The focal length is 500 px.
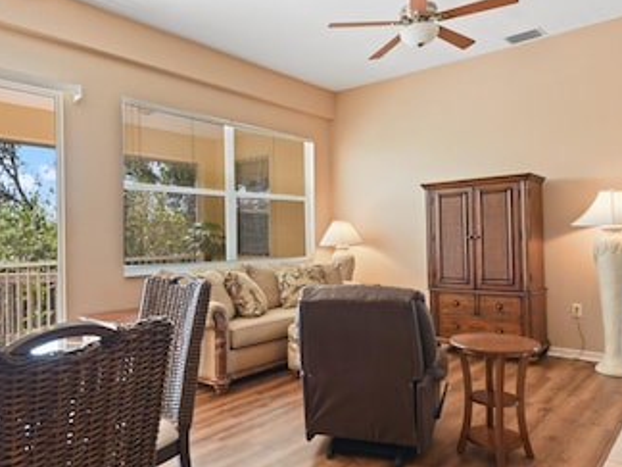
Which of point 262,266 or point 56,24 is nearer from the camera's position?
point 56,24

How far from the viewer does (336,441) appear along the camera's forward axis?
2864 mm

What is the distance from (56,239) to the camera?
3.81 m

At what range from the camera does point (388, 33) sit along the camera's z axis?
4.59 meters

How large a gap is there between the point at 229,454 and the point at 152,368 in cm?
186

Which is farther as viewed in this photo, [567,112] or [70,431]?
[567,112]

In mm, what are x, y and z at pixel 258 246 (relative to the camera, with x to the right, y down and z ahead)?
(-606, 152, 5690)

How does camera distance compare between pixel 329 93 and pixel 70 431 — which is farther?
pixel 329 93

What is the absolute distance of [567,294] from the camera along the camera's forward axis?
4.70m

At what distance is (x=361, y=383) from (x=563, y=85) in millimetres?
3687

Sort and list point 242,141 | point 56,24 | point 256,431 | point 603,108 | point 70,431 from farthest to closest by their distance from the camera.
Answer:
point 242,141, point 603,108, point 56,24, point 256,431, point 70,431

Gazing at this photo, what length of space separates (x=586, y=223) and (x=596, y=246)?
0.74 feet

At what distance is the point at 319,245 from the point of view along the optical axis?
20.3 ft

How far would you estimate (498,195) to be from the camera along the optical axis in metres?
4.59

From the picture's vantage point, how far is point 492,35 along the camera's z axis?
467cm

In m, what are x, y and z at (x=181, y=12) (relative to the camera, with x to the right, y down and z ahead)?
(-1.06, -1.80, 4.06)

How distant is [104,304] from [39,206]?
0.92 m

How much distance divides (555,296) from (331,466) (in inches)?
124

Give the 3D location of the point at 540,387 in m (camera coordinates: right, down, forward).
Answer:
(1.74, 1.16, 3.82)

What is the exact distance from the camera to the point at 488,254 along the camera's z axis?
182 inches

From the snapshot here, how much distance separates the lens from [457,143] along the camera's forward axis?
212 inches

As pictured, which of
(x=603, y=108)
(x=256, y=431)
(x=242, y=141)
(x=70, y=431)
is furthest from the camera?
(x=242, y=141)

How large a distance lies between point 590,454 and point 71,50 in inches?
173
